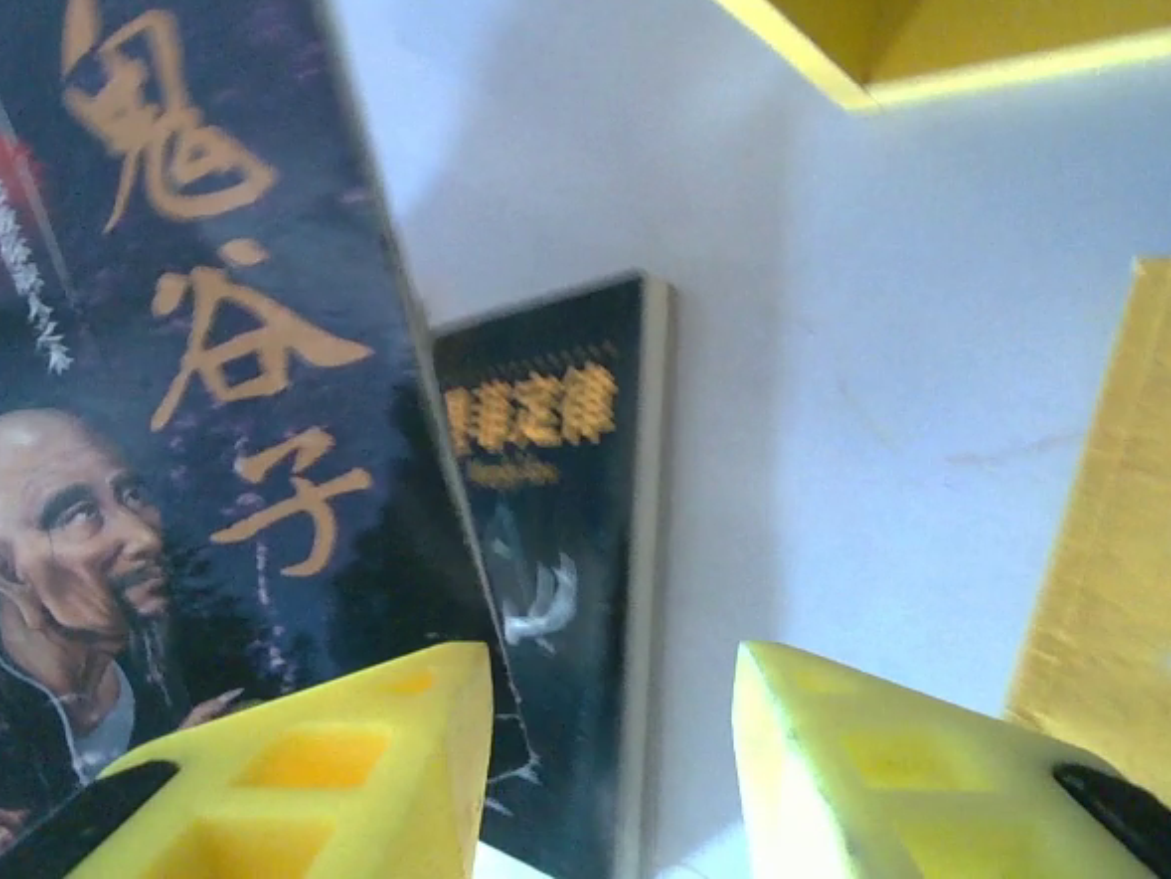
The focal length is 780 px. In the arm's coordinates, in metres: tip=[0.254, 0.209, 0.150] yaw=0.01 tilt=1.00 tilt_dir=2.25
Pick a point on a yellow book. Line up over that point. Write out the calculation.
Yellow book: at (1130, 675)
Spot straight below the gripper: (1008, 644)
Offset right in the picture ≈ 0.028 m
Offset up in the picture ≈ -0.005 m
Picture right, in the arm's axes = (cos(yaw), sin(yaw)) = (cos(0.01), sin(0.01)) = (1.000, 0.010)
Picture up, in the arm's axes = (-sin(yaw), cos(yaw)) = (-0.010, 1.000)
Move = offset right · picture right + offset up · picture up = 0.028 · (1.000, 0.010) + (-0.005) · (-0.010, 1.000) = (0.028, -0.005) m
New position = tip + move = (0.254, 0.209) + (0.028, -0.005) = (0.282, 0.204) m
Distance to move = √(0.028² + (-0.005)²) = 0.028 m
Lined up before the move (within 0.02 m)? 0.028 ≥ 0.02, so no
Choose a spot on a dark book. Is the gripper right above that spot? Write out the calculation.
Dark book: at (555, 380)
Spot straight below the gripper: (1008, 644)
Offset right in the picture ≈ -0.151 m
Offset up in the picture ≈ 0.095 m
Picture right, in the arm's axes = (cos(yaw), sin(yaw)) = (cos(0.01), sin(0.01)) = (1.000, 0.010)
Picture up, in the arm's axes = (-sin(yaw), cos(yaw)) = (-0.010, 1.000)
Move = offset right · picture right + offset up · picture up = -0.151 · (1.000, 0.010) + 0.095 · (-0.010, 1.000) = (-0.152, 0.093) m
New position = tip + move = (0.254, 0.209) + (-0.152, 0.093) = (0.102, 0.302) m
Distance to move = √((-0.152)² + 0.093²) = 0.178 m
Lined up (within 0.02 m)? 0.178 ≥ 0.02, so no
